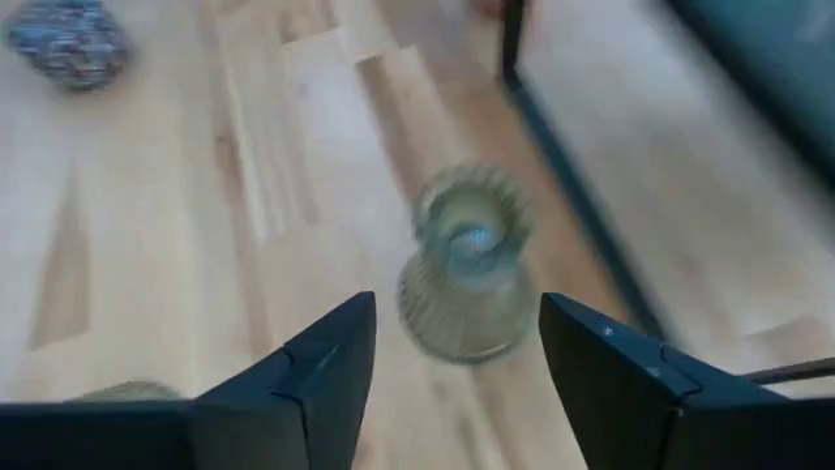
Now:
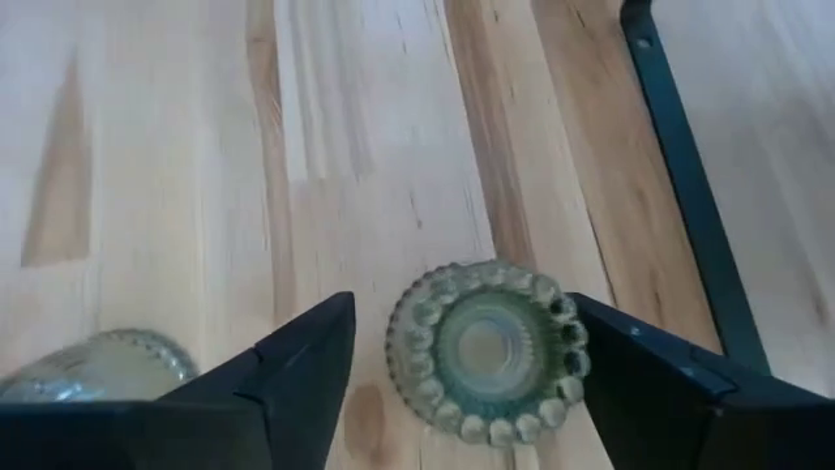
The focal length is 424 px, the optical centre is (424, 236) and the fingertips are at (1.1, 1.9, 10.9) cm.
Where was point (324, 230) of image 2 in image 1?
[286, 273]
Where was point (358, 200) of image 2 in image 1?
[312, 244]
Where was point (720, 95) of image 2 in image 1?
[591, 118]
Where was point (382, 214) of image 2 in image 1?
[333, 252]
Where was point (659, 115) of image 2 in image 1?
[547, 143]
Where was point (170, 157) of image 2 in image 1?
[155, 239]
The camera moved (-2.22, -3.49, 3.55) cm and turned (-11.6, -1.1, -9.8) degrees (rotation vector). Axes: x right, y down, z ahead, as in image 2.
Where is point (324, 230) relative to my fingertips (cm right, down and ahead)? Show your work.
Match in image 1: (286, 273)
Lens distortion: small
Corrected for the turn = (286, 273) rotated by (11.6, 1.1, 9.8) degrees = (297, 164)
Shift in y = 164 - 230 = -66 px
Pixels from centre = 164 - 236 = -72 px
Depth = (focal length × move down - pixels from centre × move ahead) / shift = (424 × (-3.49) - (-72) × 3.55) / (-66) = (-1479.76 - (-255.6)) / (-66) = -1224.16 / (-66) = 18.5 cm
Right of the camera = (x - centre x) × depth / focal length = (324 - 424) × 18.5 / 424 = -4.4 cm
Down from the camera = (y - centre y) × depth / focal length = (230 - 236) × 18.5 / 424 = -0.3 cm
Offset = (right, down, depth) - fingertips = (-4.4, -0.3, 18.5) - (1.1, 1.9, 10.9) = (-5.5, -2.2, 7.6) cm
Between the fingers? no
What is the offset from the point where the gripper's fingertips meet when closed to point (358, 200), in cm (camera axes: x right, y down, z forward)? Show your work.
Match in image 1: (312, 244)
Lens distortion: small
Corrected for the turn = (312, 244) rotated by (11.6, 1.1, 9.8) degrees = (326, 139)
Shift in y = 139 - 200 = -61 px
Pixels from centre = 139 - 236 = -97 px
Depth = (focal length × move down - pixels from centre × move ahead) / shift = (424 × (-3.49) - (-97) × 3.55) / (-61) = (-1479.76 - (-344.35)) / (-61) = -1135.41 / (-61) = 18.6 cm
Right of the camera = (x - centre x) × depth / focal length = (358 - 424) × 18.6 / 424 = -2.9 cm
Down from the camera = (y - centre y) × depth / focal length = (200 - 236) × 18.6 / 424 = -1.6 cm
Offset = (right, down, depth) - fingertips = (-2.9, -1.6, 18.6) - (1.1, 1.9, 10.9) = (-4.0, -3.5, 7.7) cm
Between the fingers? no
